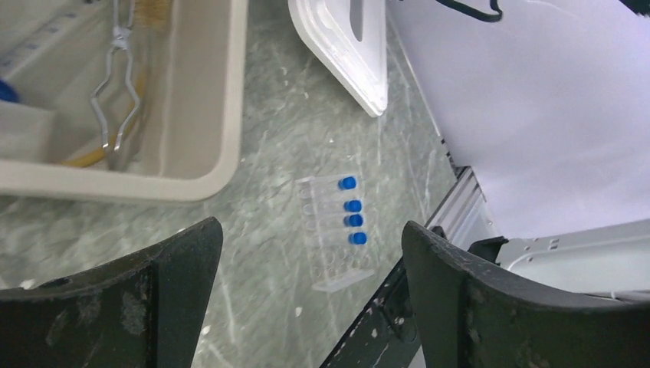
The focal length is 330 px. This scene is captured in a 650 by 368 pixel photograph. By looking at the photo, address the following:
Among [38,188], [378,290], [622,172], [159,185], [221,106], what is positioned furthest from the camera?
[622,172]

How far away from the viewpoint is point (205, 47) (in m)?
0.233

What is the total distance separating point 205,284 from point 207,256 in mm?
11

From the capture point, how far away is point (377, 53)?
482 mm

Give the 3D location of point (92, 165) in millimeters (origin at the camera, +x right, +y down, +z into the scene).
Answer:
(-185, -16, 262)

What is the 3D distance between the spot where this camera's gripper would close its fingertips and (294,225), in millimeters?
244

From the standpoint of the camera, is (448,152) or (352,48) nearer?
(352,48)

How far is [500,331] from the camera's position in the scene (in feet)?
0.216

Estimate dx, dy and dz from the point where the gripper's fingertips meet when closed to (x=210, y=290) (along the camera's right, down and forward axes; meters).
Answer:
(-0.041, 0.025, -0.014)

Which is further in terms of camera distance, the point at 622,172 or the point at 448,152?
the point at 448,152

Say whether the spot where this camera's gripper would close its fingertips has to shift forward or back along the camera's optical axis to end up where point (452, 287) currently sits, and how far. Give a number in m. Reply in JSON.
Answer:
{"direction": "back", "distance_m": 0.059}

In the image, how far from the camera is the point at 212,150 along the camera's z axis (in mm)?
196

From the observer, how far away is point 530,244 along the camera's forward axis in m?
0.388

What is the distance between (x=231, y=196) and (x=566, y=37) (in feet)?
1.726

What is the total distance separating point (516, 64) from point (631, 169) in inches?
9.58

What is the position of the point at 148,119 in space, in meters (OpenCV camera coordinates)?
(-0.157, -0.060, 0.294)

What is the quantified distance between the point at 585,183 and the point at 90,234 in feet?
2.337

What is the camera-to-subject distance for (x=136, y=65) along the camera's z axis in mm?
278

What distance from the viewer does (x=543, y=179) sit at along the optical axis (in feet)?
2.008

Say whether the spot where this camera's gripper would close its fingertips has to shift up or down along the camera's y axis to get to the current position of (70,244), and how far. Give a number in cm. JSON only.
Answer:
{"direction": "down", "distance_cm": 2.7}

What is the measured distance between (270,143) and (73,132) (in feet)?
0.605

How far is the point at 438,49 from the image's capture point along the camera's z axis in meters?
0.606

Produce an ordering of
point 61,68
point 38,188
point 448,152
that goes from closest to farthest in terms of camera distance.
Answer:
point 38,188 → point 61,68 → point 448,152

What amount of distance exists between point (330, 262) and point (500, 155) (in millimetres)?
436

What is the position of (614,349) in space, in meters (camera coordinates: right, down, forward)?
(0.039, 0.022, 0.044)

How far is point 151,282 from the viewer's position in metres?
0.089

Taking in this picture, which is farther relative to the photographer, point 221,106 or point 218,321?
point 218,321
